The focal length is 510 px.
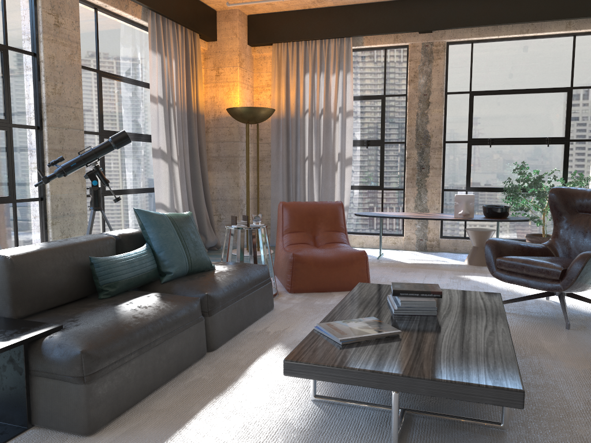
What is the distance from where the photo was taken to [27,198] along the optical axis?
14.5ft

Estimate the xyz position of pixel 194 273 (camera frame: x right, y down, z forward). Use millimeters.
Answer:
(-669, 345, 3378)

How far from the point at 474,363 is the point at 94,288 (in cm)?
205

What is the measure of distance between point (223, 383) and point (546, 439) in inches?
57.8

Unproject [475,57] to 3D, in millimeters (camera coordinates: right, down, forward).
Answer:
(2271, -2066, 6464)

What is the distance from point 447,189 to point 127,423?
17.8 ft

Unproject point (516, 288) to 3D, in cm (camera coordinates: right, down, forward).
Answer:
(201, 61, 466)

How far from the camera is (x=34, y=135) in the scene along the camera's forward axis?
445 centimetres

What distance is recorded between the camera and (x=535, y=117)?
6311 mm

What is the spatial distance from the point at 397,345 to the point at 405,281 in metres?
2.77

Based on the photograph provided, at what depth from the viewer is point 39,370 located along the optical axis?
6.89ft

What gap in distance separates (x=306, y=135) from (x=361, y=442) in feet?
17.8

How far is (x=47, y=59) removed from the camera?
446 centimetres

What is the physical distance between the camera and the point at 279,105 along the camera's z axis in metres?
7.15

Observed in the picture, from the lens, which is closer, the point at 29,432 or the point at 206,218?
the point at 29,432

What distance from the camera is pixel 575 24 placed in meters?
5.97

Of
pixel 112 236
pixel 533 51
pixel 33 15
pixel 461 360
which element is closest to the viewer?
pixel 461 360

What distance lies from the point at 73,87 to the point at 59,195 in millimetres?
1020

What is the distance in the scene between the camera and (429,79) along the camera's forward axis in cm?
658

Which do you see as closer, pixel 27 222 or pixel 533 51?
pixel 27 222

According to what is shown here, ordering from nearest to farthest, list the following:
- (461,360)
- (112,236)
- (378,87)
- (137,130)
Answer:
(461,360) → (112,236) → (137,130) → (378,87)

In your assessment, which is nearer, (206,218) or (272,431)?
(272,431)

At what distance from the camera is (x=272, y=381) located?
8.51 ft
